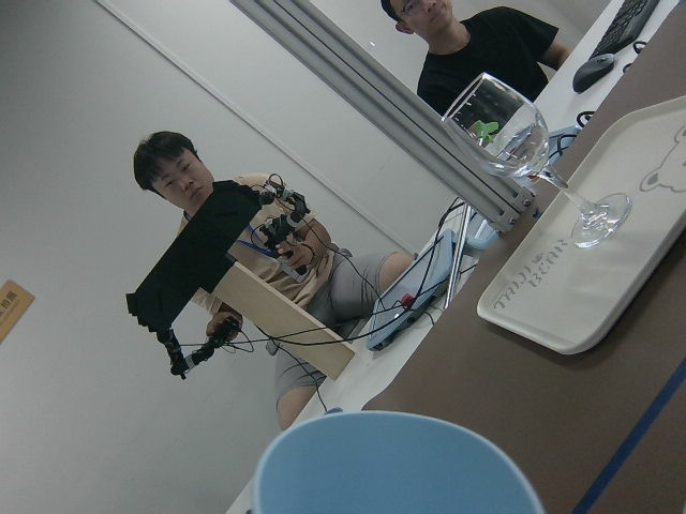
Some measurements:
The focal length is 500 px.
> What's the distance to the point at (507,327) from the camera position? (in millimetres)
about 520 millimetres
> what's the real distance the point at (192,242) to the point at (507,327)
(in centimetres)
about 90.5 centimetres
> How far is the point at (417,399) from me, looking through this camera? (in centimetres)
about 61.9 centimetres
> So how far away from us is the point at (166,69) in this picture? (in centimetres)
about 242.2 centimetres
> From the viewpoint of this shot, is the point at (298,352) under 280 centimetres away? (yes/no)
yes
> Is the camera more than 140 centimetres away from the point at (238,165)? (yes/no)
yes
